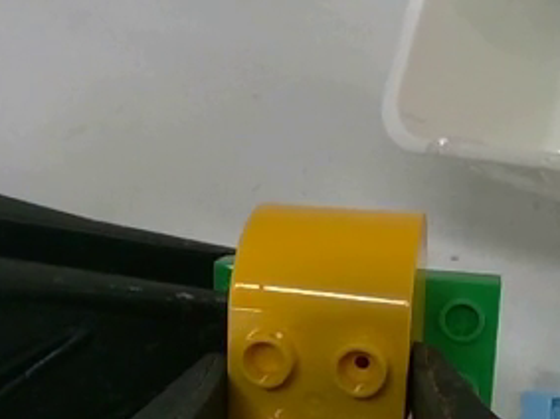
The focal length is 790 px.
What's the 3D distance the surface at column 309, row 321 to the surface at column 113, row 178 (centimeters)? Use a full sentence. distance from the surface at column 309, row 321 to the surface at column 113, row 178 is roughly 32.3 centimetres
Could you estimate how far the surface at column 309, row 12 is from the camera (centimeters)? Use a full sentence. The surface at column 309, row 12 lies at roughly 37.2 centimetres from the camera.
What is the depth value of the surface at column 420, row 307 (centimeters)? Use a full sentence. The distance from the camera to the surface at column 420, row 307 comes out to 14.2 centimetres.
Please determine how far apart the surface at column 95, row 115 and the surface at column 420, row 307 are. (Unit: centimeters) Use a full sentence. A straight line from the surface at column 95, row 115 to the surface at column 420, row 307 would be 34.6 centimetres long.
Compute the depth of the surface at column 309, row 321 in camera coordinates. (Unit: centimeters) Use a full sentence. The distance between the lens and the surface at column 309, row 321 is 12.9 centimetres.
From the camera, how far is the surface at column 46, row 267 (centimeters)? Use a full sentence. The surface at column 46, row 267 has a depth from the camera of 16.1 centimetres.
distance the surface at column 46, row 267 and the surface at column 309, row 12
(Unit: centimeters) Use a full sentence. The distance from the surface at column 46, row 267 to the surface at column 309, row 12 is 24.2 centimetres.
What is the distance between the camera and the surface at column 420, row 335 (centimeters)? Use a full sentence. The distance from the camera to the surface at column 420, row 335 is 14.6 centimetres.
